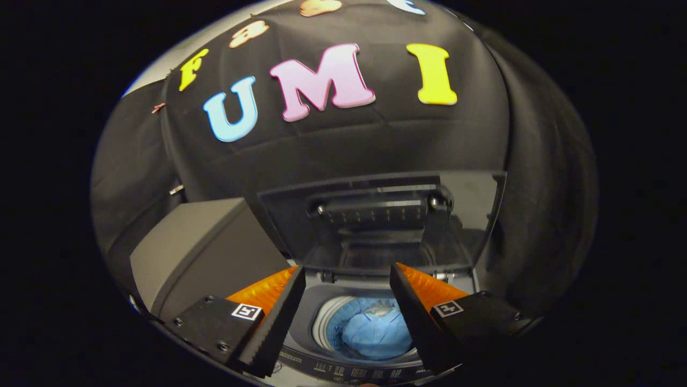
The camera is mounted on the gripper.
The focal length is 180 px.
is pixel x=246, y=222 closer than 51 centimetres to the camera yep
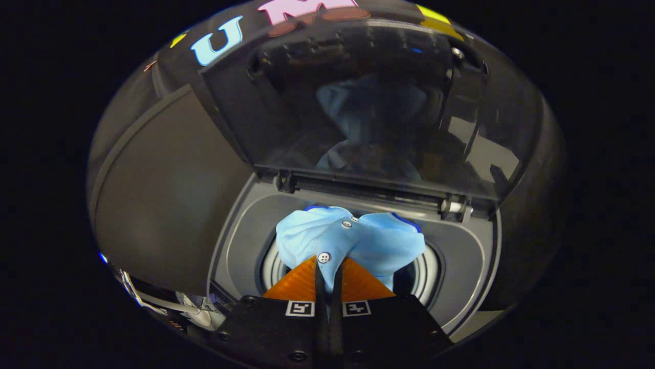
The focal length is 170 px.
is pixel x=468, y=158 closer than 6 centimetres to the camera nope
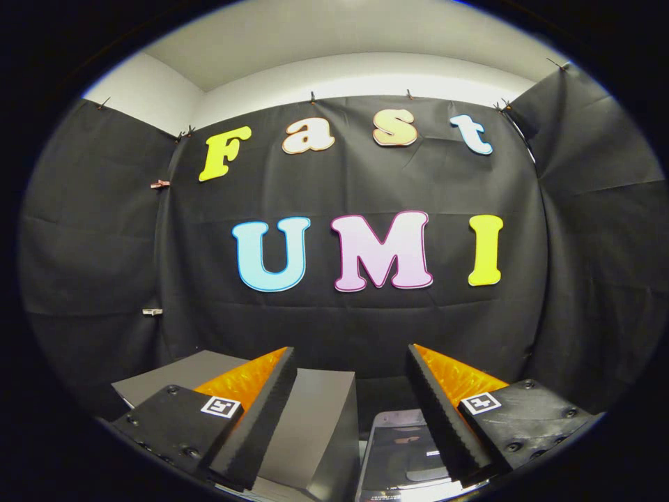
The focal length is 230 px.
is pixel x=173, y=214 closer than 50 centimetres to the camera nope
